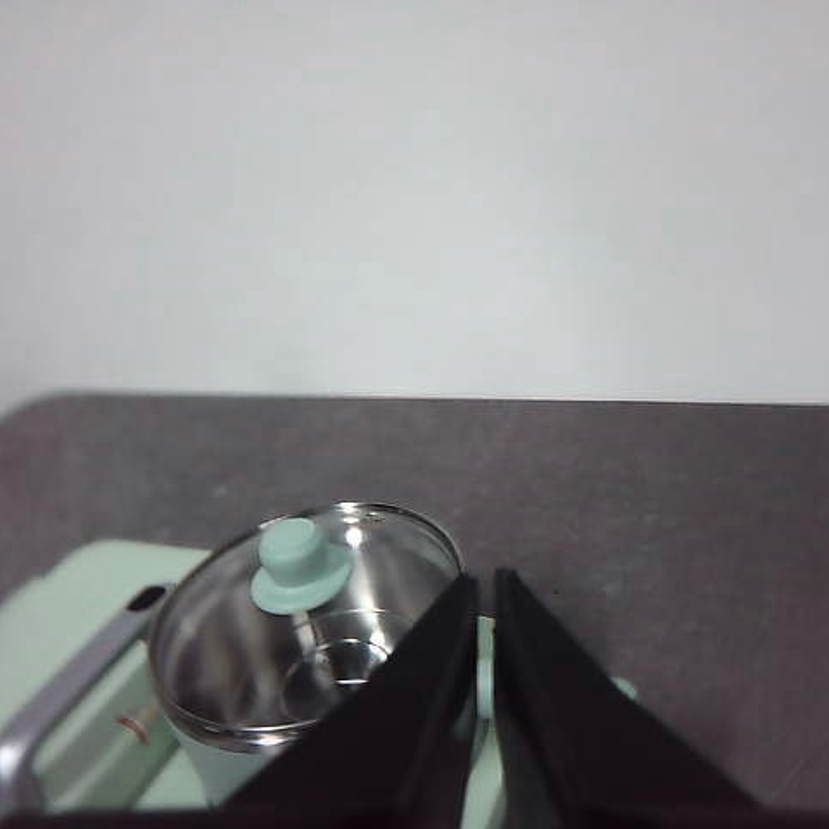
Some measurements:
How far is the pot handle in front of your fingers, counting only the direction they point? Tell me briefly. 16.8 centimeters from the fingertips.
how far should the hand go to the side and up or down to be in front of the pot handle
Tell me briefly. Move the gripper 21.7 centimeters left and 21.5 centimeters down.
